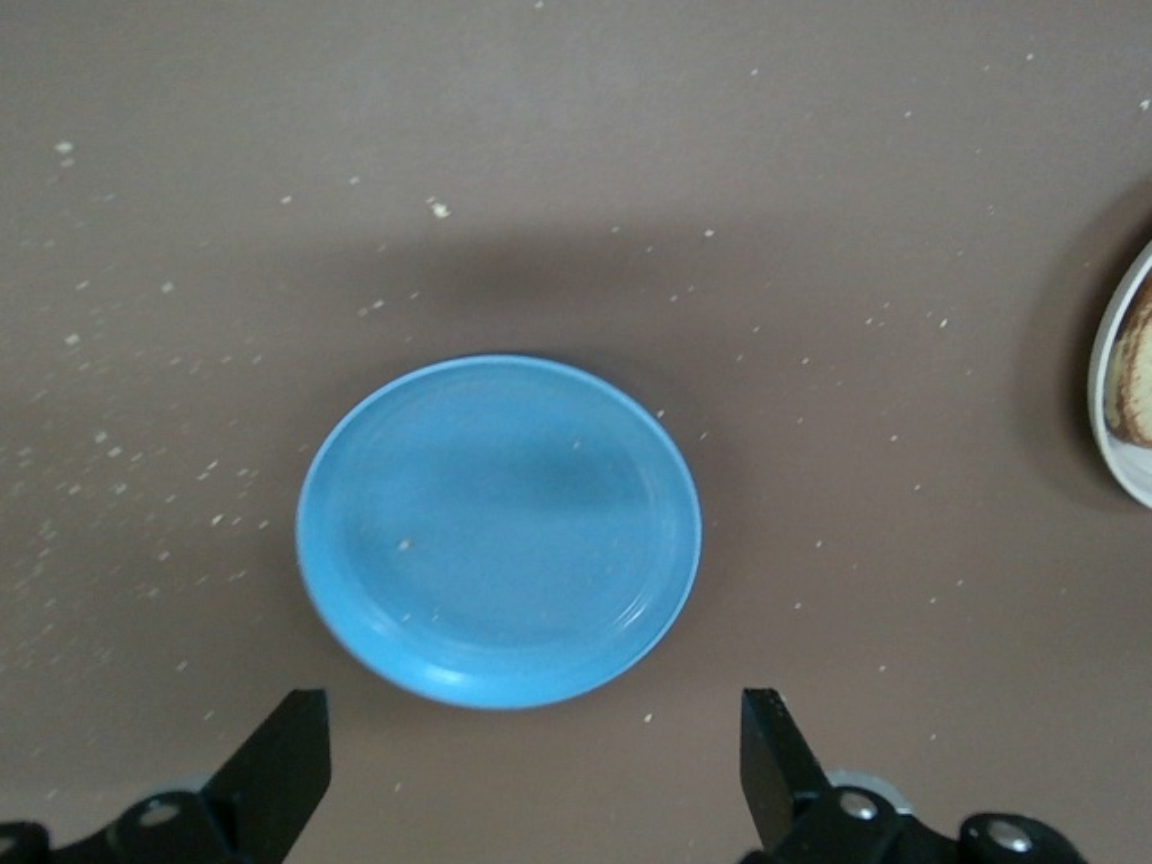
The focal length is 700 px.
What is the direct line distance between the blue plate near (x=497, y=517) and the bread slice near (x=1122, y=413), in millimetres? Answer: 325mm
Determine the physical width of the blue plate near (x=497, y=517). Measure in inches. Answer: 7.8in
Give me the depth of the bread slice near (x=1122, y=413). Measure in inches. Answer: 14.0in
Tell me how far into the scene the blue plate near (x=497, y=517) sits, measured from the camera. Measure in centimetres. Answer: 35.8cm
